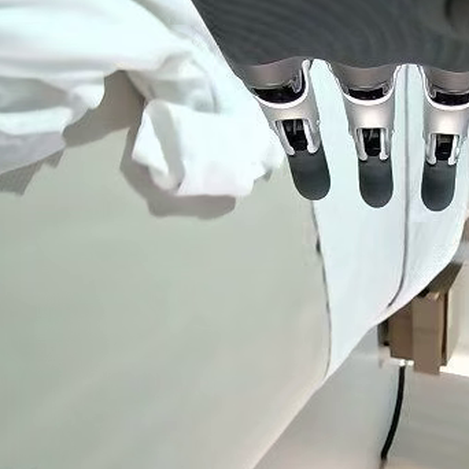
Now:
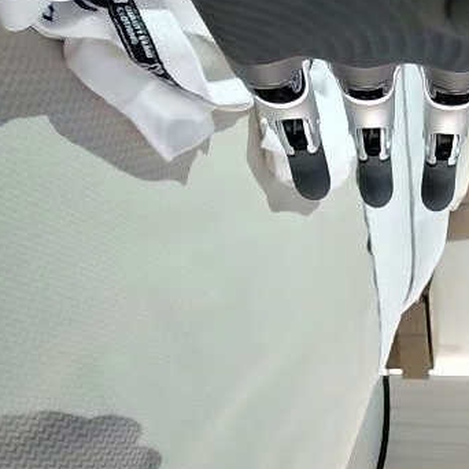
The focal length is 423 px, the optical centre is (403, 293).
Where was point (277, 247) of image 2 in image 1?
[158, 250]
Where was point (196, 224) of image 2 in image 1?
[36, 230]
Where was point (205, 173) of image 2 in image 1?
[53, 184]
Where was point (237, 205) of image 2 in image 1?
[99, 212]
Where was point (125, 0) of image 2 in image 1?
out of view
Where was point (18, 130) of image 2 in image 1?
out of view
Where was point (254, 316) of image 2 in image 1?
[114, 313]
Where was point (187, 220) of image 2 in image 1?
[23, 227]
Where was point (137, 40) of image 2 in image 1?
out of view
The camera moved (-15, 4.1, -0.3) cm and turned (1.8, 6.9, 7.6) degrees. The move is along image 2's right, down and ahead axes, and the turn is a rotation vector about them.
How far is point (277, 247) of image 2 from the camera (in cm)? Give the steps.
In image 1: (158, 250)
Lens distortion: small
Without the rotation = (158, 250) rotated by (-1.8, -6.9, -7.6) degrees = (82, 299)
Parallax in x = 82 − 277 = -195 px
Pixels from centre = 82 − 403 = -321 px
Depth = (focal length × move right − pixels from centre × move ahead) ÷ parallax = (423 × (-15) − (-321) × (-0.3)) ÷ (-195) = (-6345 − 96.3) ÷ (-195) = -6441.3 ÷ (-195) = 33.0 cm
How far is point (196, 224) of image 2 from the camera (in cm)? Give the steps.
In image 1: (36, 230)
Lens distortion: small
Without the rotation = (36, 230) rotated by (-1.8, -6.9, -7.6) degrees = (-68, 295)
Parallax in x = -68 − 196 = -264 px
Pixels from centre = -68 − 403 = -471 px
Depth = (focal length × move right − pixels from centre × move ahead) ÷ parallax = (423 × (-15) − (-471) × (-0.3)) ÷ (-264) = (-6345 − 141.3) ÷ (-264) = -6486.3 ÷ (-264) = 24.6 cm
